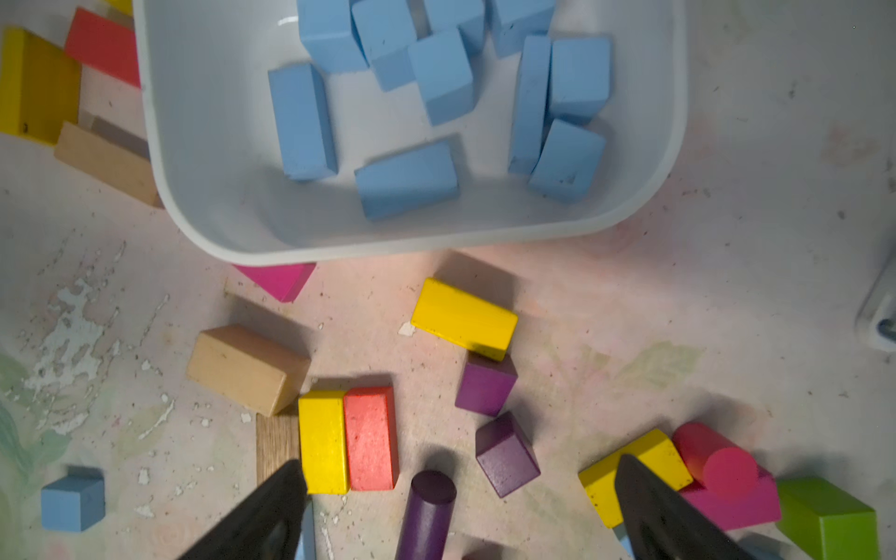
Prompt: The white plastic tray at (210,45) would vanish from the frame earliest under a pan in which direction, right or left?
Response: right

Prompt: Which way should the camera pan to bring the white plastic tray at (210,45) to the centre of the view, right or left?
Response: left

